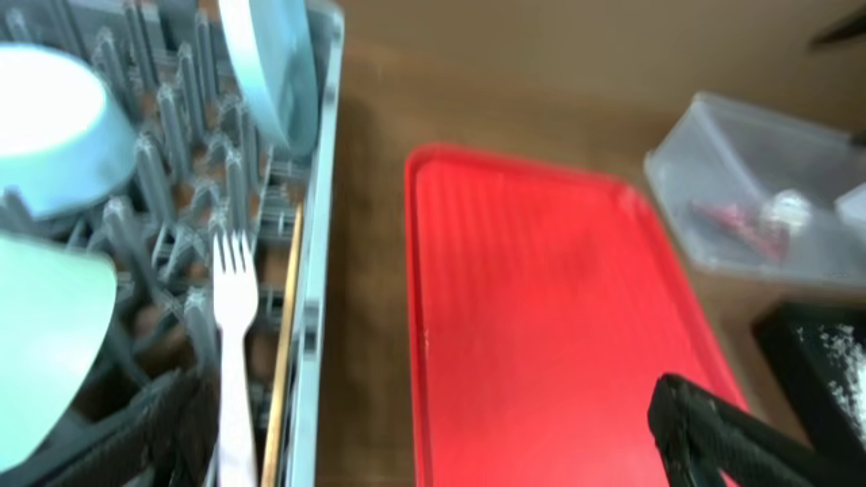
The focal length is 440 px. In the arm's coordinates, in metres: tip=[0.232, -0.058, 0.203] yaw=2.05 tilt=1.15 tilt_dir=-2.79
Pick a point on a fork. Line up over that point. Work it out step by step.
Fork: pixel (236, 284)
Where the gripper would land: below the image
Offset right in the image ~ -0.076 m
Offset up in the image ~ 0.107 m
Image right, in the arm's axes = (cos(yaw), sin(yaw)) = (cos(2.05), sin(2.05)) = (-0.461, 0.887)
Image up, in the arm's axes = (-sin(yaw), cos(yaw)) = (-0.887, -0.461)
Move = offset right * image right + offset up * image up = -0.076 * (-0.461, 0.887) + 0.107 * (-0.887, -0.461) = (-0.060, -0.117) m
New position = tip + move = (0.232, -0.058) + (-0.060, -0.117) = (0.172, -0.175) m
Distance to move = sqrt((-0.060)**2 + (-0.117)**2) = 0.131 m
Already lined up (within 0.02 m)? 0.131 >= 0.02, so no
